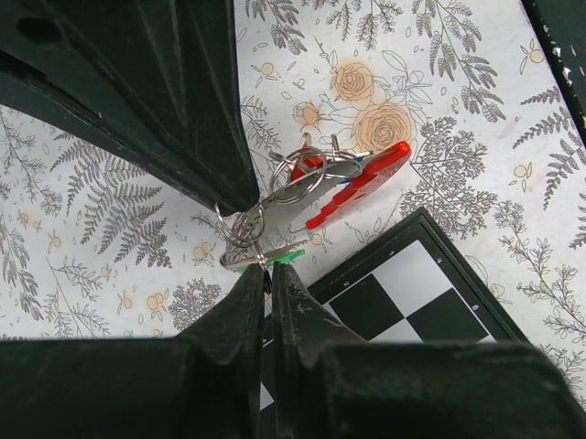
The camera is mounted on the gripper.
**Find the depth of the surface at (x=81, y=233). Measure in centimeters.**
33.5

**How far away does the surface at (x=263, y=394) sit from the point where this was shot, in centimeters?**
27.5

**Camera-to-surface at (x=287, y=98) range, in centimeters?**
29.2

**In this picture, how far from the camera is the surface at (x=365, y=289), in centimeters?**
25.9

**Estimate the camera's range to the surface at (x=295, y=123). Measure in centimeters.**
29.1

**Relative to the camera, is the surface at (x=551, y=246) nearer than the surface at (x=168, y=173)?**
no

